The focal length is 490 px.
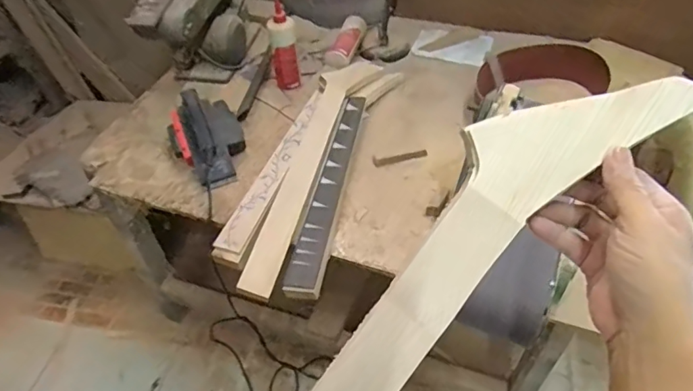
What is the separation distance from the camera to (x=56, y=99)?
1.99m

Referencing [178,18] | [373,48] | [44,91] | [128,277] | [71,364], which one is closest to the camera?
[178,18]

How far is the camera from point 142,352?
155.8 cm

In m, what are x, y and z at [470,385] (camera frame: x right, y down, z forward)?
(0.337, 0.516, 1.332)

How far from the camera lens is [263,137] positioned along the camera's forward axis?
1.16 meters

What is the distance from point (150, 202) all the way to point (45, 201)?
2.458 feet

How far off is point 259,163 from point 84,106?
3.709 feet

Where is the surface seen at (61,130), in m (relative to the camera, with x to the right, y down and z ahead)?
(-1.076, -0.243, 1.849)

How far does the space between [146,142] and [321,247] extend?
56.9cm

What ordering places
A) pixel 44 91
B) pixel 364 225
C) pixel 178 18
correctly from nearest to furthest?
pixel 364 225
pixel 178 18
pixel 44 91

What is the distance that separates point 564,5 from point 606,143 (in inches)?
54.36

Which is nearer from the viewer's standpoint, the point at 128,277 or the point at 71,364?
the point at 71,364

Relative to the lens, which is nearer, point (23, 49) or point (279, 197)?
point (279, 197)

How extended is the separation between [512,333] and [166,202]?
2.540 ft

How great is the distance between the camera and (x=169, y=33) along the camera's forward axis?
1.07 meters

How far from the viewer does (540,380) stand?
3.645ft

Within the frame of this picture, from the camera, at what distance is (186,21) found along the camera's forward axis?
1.09 meters

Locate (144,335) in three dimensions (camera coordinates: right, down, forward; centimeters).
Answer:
(-66.0, 45.7, 160.1)

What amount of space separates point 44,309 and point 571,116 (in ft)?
5.89

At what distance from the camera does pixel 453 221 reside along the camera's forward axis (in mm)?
366

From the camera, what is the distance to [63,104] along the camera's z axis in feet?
6.61

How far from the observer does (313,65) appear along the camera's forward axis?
4.422 feet

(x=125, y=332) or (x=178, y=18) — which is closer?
(x=178, y=18)
